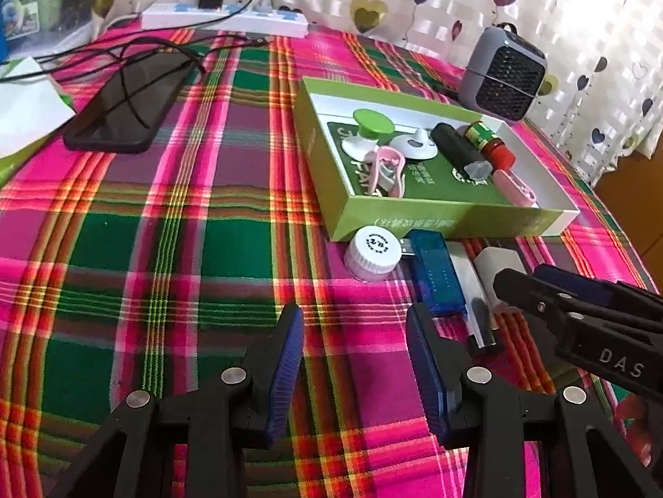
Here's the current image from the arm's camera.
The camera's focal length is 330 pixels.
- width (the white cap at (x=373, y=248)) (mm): 27
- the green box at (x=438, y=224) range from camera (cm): 20
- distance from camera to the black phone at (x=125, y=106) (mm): 195
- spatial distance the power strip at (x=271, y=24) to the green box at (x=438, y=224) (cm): 39
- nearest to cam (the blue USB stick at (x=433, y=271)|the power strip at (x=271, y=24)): blue USB stick
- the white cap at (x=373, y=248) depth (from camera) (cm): 17
